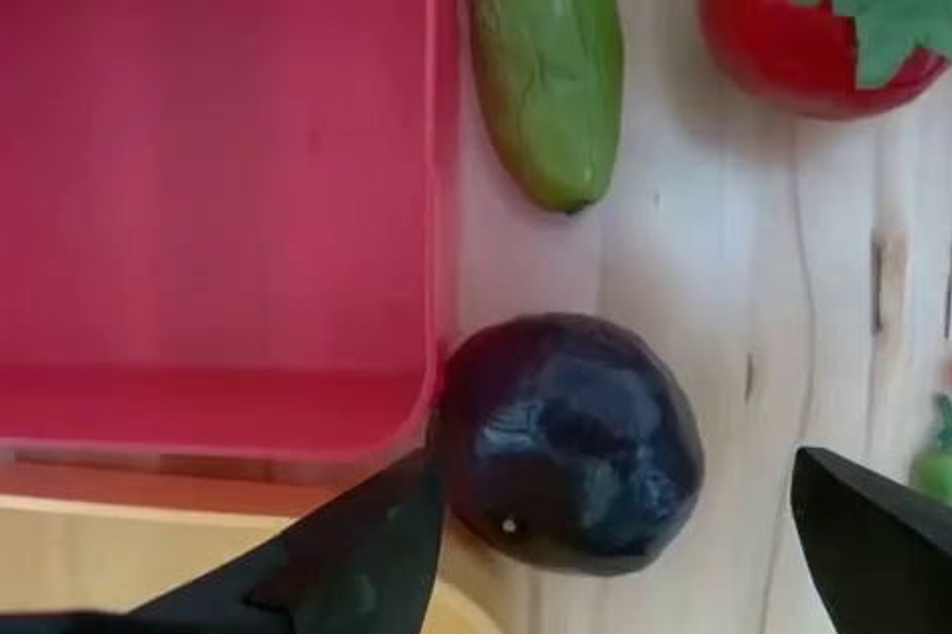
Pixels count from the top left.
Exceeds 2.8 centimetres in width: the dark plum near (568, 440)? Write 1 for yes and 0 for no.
1
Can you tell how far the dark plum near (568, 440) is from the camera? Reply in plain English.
From the lens, the dark plum near (568, 440) is about 140 millimetres away.
